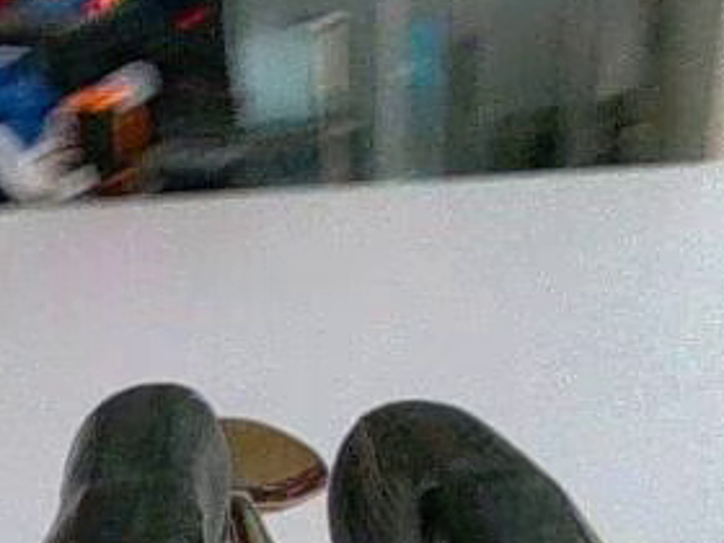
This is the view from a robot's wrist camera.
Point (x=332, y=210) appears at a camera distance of 34.6in.
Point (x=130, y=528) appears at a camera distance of 2.6in.
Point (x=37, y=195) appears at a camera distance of 37.5in.
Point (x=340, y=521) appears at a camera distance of 3.9in.
